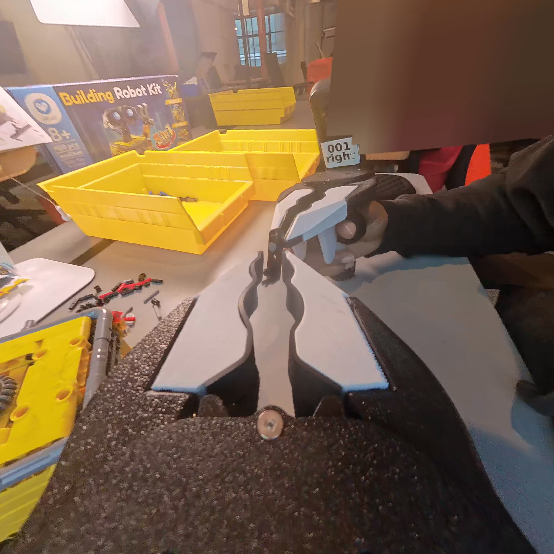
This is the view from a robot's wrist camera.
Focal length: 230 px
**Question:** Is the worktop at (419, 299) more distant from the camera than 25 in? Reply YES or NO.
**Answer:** NO

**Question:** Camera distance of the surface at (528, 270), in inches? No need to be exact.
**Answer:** 15 in

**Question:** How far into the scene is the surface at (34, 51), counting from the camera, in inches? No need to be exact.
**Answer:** 16 in

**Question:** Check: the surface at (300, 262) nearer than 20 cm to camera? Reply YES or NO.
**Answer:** YES

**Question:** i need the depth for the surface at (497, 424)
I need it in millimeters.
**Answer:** 182 mm

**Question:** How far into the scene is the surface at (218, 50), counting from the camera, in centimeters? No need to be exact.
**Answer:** 289 cm

